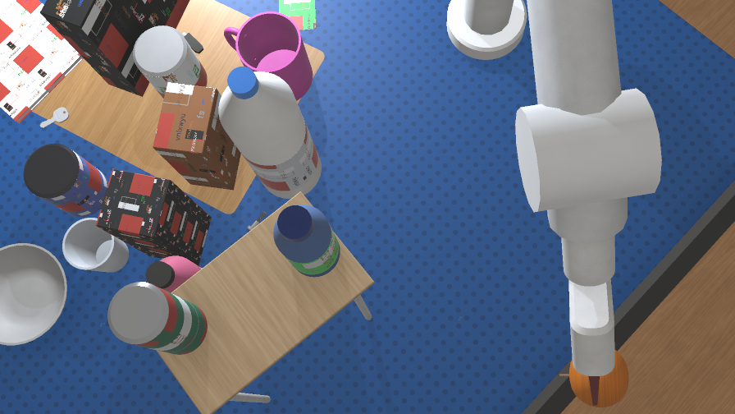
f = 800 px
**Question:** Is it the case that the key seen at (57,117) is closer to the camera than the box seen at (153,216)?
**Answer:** Nope

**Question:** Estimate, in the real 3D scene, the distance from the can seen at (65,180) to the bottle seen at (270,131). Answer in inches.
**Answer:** About 12.6 inches

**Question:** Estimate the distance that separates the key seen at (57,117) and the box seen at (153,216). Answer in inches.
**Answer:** About 13.7 inches

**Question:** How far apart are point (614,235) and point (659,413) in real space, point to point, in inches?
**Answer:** About 54.9 inches

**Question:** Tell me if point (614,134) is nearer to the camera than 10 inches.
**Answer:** Nope

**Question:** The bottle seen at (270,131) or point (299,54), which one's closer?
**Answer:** The bottle seen at (270,131)

